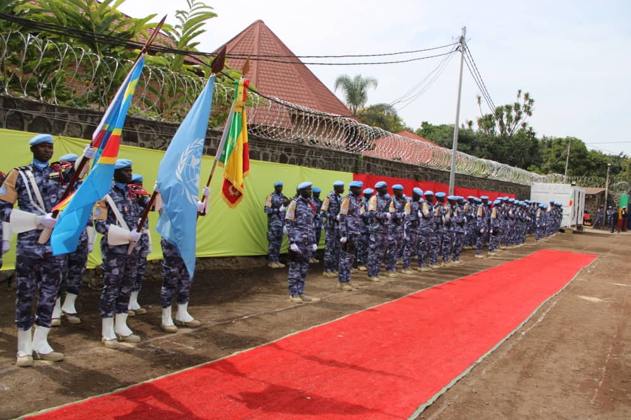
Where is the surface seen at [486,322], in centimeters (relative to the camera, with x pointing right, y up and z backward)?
(231, -152, -690)

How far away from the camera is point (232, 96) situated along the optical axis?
9.77 metres

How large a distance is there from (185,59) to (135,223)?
20.4 feet

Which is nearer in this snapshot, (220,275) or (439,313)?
(439,313)

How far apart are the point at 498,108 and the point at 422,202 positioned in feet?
138

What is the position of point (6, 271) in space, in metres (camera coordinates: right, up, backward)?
(-3.86, -0.77, -6.40)

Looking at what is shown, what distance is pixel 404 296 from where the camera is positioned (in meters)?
8.48

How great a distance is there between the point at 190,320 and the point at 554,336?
14.7 ft

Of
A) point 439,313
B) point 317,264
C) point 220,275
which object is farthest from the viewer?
point 317,264

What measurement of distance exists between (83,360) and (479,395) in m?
3.49

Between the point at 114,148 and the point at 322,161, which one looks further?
the point at 322,161

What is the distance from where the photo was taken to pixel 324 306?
7.46 metres

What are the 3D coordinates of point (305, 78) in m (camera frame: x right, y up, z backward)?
(-0.36, 4.88, -18.92)

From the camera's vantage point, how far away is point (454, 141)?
1576 cm

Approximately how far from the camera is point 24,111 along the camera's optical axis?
6.61m

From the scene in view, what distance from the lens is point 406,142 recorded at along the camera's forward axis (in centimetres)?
1608

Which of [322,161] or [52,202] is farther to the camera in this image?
[322,161]

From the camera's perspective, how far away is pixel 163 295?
227 inches

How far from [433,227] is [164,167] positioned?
840cm

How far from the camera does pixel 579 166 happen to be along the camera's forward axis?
150 feet

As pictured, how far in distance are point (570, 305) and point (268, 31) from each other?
15277 mm

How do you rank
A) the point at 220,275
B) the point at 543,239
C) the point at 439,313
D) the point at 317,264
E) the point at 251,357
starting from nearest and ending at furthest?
the point at 251,357, the point at 439,313, the point at 220,275, the point at 317,264, the point at 543,239

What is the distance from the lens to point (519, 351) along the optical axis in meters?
5.63
